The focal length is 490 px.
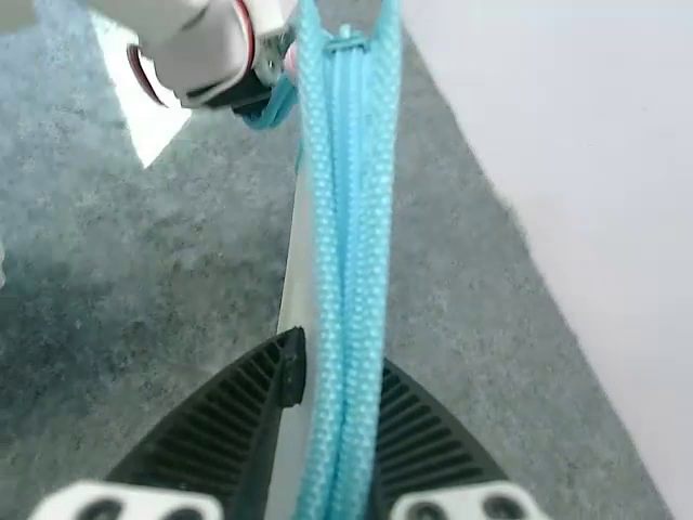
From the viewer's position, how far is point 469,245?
1.728 ft

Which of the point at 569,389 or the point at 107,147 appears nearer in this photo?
the point at 107,147

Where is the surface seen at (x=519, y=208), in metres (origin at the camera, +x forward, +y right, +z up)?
(0.567, 0.188, 0.060)

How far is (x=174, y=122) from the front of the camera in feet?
1.33

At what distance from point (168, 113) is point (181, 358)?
0.669 ft

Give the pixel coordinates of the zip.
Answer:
(344, 130)

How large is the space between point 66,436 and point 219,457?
0.26 meters

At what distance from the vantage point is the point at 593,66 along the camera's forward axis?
0.47 metres

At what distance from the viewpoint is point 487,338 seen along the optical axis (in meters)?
0.49

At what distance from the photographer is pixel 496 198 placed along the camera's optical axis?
57.8cm

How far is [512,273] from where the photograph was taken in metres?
0.54

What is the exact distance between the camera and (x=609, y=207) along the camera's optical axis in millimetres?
489

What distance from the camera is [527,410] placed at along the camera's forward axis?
47.9 cm

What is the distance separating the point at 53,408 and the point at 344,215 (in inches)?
10.97

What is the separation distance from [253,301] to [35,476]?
17.2 cm

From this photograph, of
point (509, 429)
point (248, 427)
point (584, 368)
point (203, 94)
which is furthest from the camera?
point (584, 368)

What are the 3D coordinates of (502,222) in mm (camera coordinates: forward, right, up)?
(567, 169, 44)

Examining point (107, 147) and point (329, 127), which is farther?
point (107, 147)
